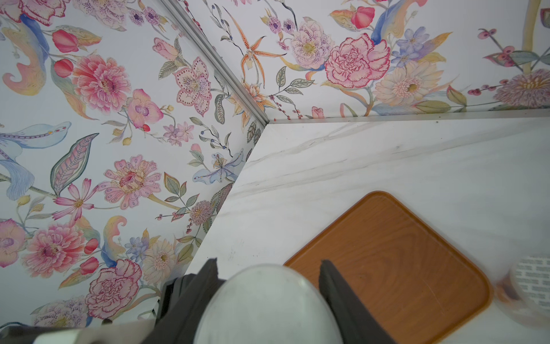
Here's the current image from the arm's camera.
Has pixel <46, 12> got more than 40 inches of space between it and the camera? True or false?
False.

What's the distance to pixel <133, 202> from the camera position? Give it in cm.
Its depth is about 59.5 centimetres.

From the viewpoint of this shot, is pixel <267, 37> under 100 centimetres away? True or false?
True.

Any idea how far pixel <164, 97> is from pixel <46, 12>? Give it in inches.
Straight line: 11.0 inches.

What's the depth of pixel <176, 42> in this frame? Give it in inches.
Its depth is about 24.8 inches.

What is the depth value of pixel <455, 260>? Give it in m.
It's 0.306 metres away.

